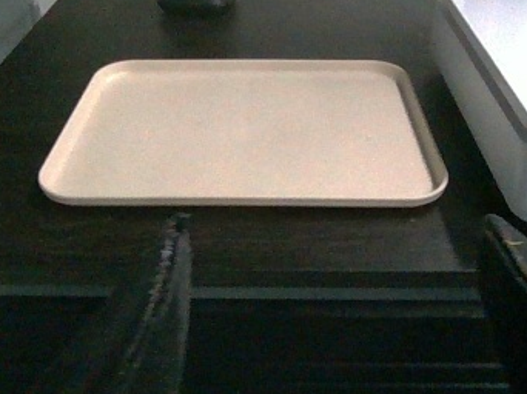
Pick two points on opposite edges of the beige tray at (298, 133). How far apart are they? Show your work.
Real span: about 30.3 cm
Endpoints: (62, 133), (429, 133)
Span in the image = 429 - 62 = 367 px
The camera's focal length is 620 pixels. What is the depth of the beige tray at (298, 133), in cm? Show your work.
Depth = focal length * real span / span in the image = 620 * 30.3 / 367 = 51.2 cm
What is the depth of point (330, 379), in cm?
40.8
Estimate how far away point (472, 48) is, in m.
0.488
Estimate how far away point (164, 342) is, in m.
0.085
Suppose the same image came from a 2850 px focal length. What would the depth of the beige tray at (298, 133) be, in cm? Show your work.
Depth = focal length * real span / span in the image = 2850 * 30.3 / 367 = 235.3 cm
